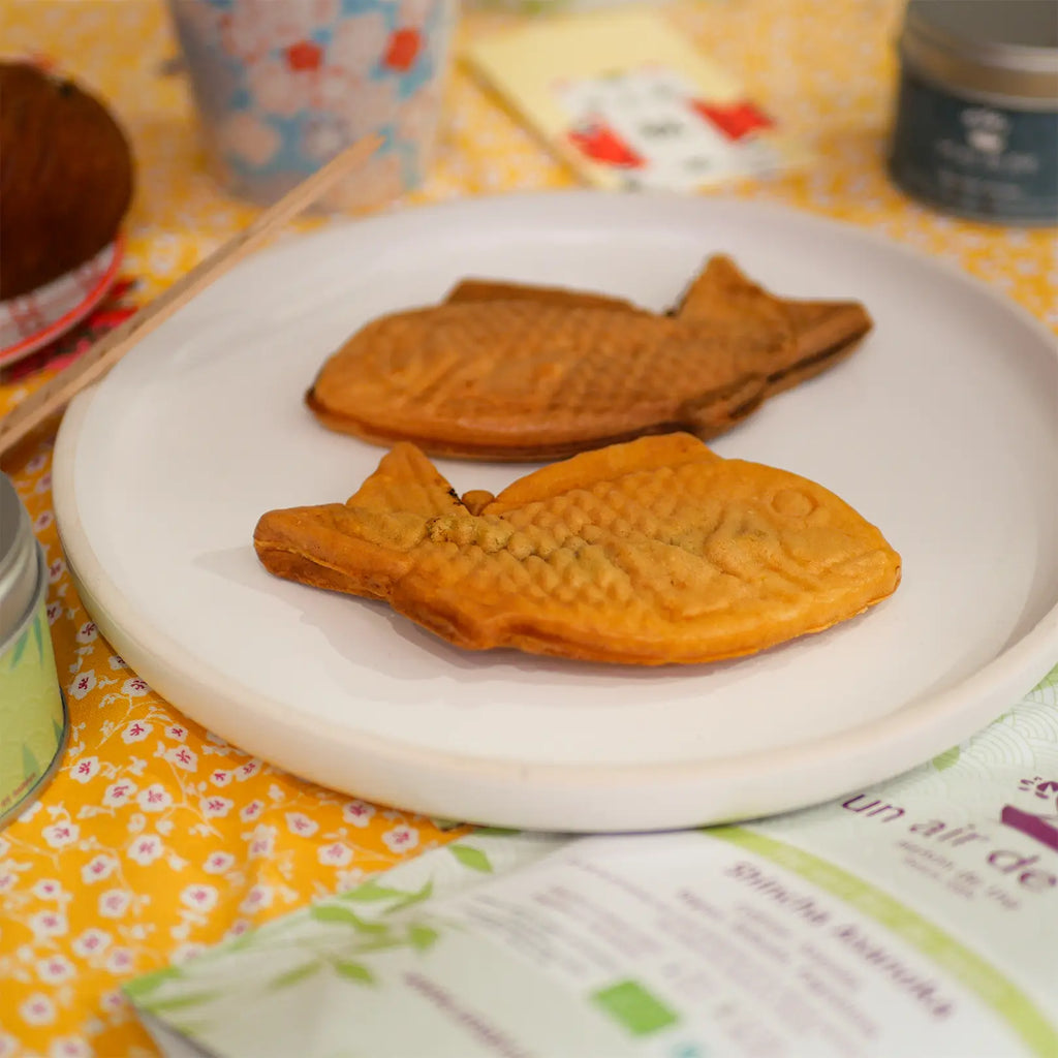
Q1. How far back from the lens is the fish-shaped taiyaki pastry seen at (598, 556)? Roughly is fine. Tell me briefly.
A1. The camera is 0.44 meters from the fish-shaped taiyaki pastry seen at (598, 556).

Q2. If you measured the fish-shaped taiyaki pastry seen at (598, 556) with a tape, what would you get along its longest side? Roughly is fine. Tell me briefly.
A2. Estimated 0.14 meters.

